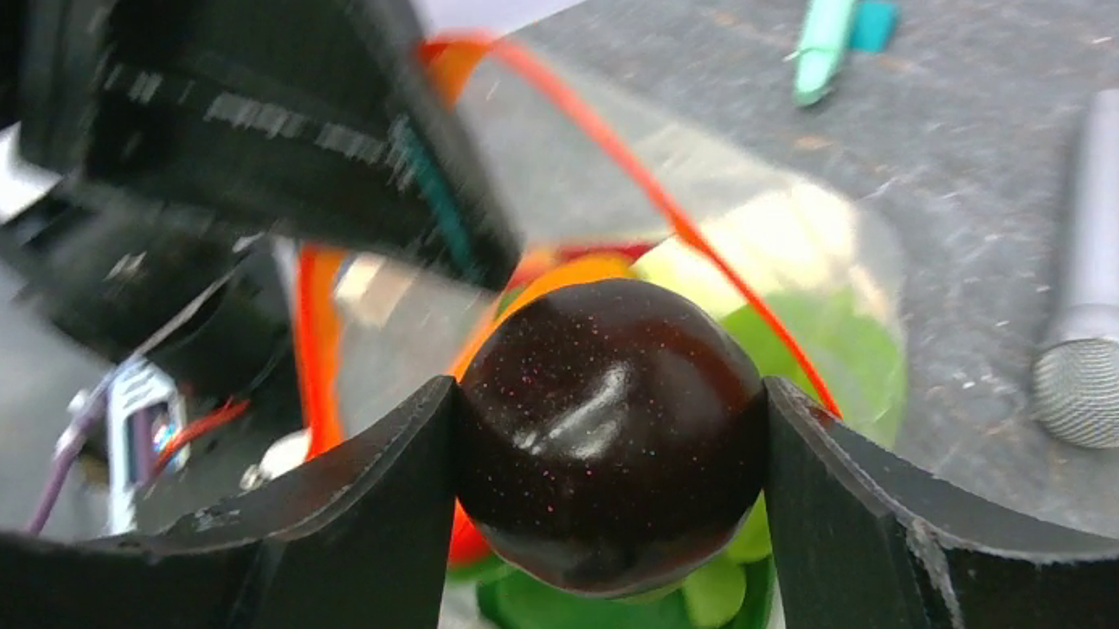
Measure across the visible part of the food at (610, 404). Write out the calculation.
True span ≈ 5.9 cm
Opposite edges: (610, 279), (610, 595)
Span in pixels = 595 − 279 = 316 px
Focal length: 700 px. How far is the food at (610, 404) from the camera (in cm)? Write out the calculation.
Distance from the camera = focal length × true span ÷ span in pixels = 700 × 5.9 ÷ 316 = 13.1 cm
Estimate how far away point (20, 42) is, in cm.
11.0
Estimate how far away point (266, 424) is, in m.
0.39
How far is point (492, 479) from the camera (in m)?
0.12
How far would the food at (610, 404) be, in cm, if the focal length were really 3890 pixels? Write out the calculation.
Distance from the camera = focal length × true span ÷ span in pixels = 3890 × 5.9 ÷ 316 = 72.6 cm
